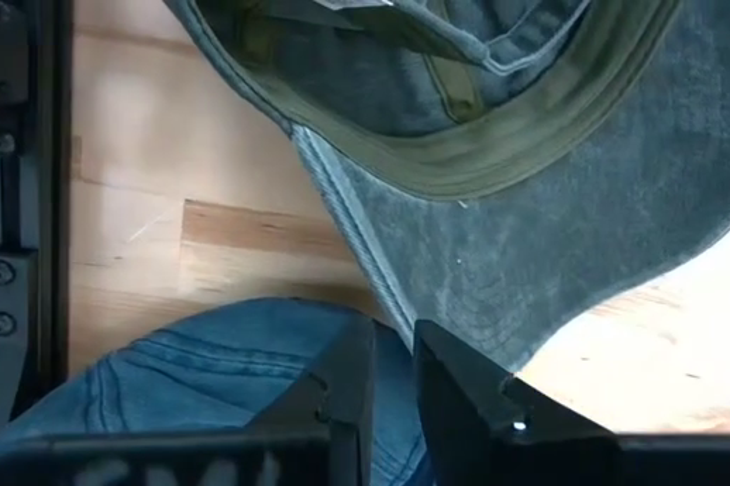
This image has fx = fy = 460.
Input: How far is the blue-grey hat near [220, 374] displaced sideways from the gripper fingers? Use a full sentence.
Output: The lateral move that lines the hand up with the blue-grey hat near [220, 374] is 6.7 centimeters to the left.
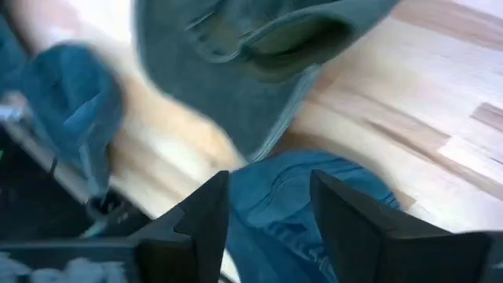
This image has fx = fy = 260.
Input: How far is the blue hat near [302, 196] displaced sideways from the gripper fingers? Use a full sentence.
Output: The lateral move that lines the hand up with the blue hat near [302, 196] is 3.7 centimeters to the right.
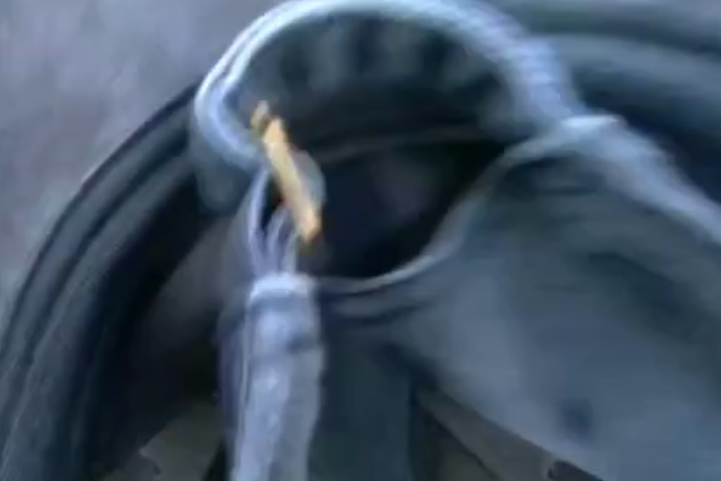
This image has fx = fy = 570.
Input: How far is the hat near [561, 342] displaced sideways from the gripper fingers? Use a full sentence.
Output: The lateral move that lines the hand up with the hat near [561, 342] is 5.6 centimeters to the right.
